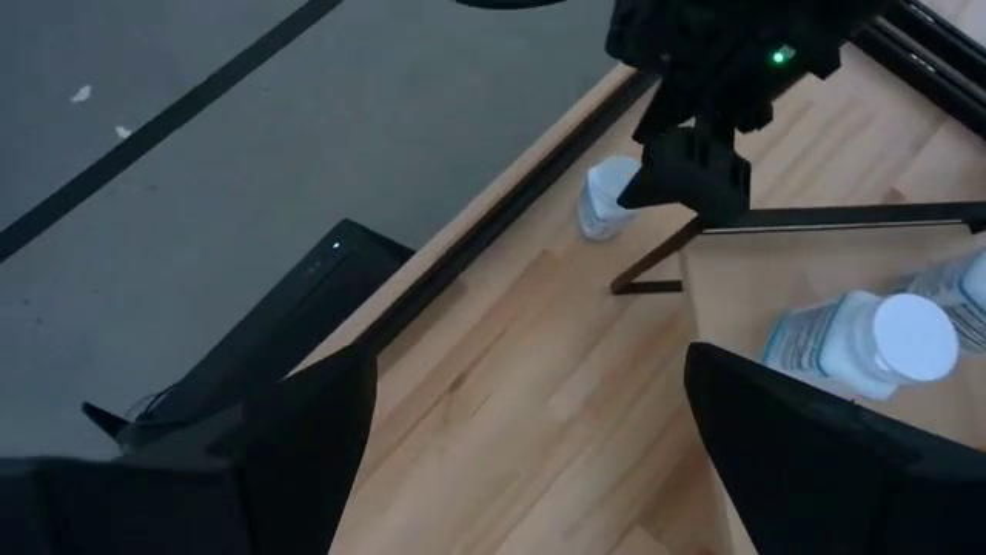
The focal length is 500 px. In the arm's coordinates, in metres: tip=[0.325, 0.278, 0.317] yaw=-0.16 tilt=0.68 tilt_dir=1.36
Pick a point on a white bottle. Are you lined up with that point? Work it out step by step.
White bottle: pixel (865, 344)
Where the gripper would land if lowered straight down: (497, 431)
Offset right in the picture: about 0.158 m
Offset up in the picture: about 0.027 m
Picture right, in the arm's axes = (cos(yaw), sin(yaw)) = (cos(-0.16), sin(-0.16)) = (0.987, -0.159)
Picture up, in the arm's axes = (-sin(yaw), cos(yaw)) = (0.159, 0.987)
Move = offset right * picture right + offset up * picture up = 0.158 * (0.987, -0.159) + 0.027 * (0.159, 0.987) = (0.160, 0.002) m
Target = tip + move = (0.325, 0.278) + (0.160, 0.002) = (0.485, 0.280) m
Length of the move = sqrt(0.160^2 + 0.002^2) = 0.160 m
Lined up (within 0.02 m)? 0.160 >= 0.02, so no
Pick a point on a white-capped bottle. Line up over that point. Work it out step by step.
White-capped bottle: pixel (949, 282)
Where the gripper would land if lowered straight down: (497, 431)
Offset right in the picture: about 0.239 m
Offset up in the picture: about 0.068 m
Picture right, in the arm's axes = (cos(yaw), sin(yaw)) = (cos(-0.16), sin(-0.16)) = (0.987, -0.159)
Picture up, in the arm's axes = (-sin(yaw), cos(yaw)) = (0.159, 0.987)
Move = offset right * picture right + offset up * picture up = 0.239 * (0.987, -0.159) + 0.068 * (0.159, 0.987) = (0.247, 0.029) m
Target = tip + move = (0.325, 0.278) + (0.247, 0.029) = (0.572, 0.307) m
Length of the move = sqrt(0.247^2 + 0.029^2) = 0.249 m
Lined up already (within 0.02 m)? 0.249 >= 0.02, so no
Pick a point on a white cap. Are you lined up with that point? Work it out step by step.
White cap: pixel (915, 338)
Where the gripper would land if lowered straight down: (497, 431)
Offset right in the picture: about 0.180 m
Offset up in the picture: about 0.030 m
Picture right, in the arm's axes = (cos(yaw), sin(yaw)) = (cos(-0.16), sin(-0.16)) = (0.987, -0.159)
Picture up, in the arm's axes = (-sin(yaw), cos(yaw)) = (0.159, 0.987)
Move = offset right * picture right + offset up * picture up = 0.180 * (0.987, -0.159) + 0.030 * (0.159, 0.987) = (0.182, 0.001) m
Target = tip + move = (0.325, 0.278) + (0.182, 0.001) = (0.507, 0.279) m
Length of the move = sqrt(0.182^2 + 0.001^2) = 0.182 m
Lined up (within 0.02 m)? 0.182 >= 0.02, so no
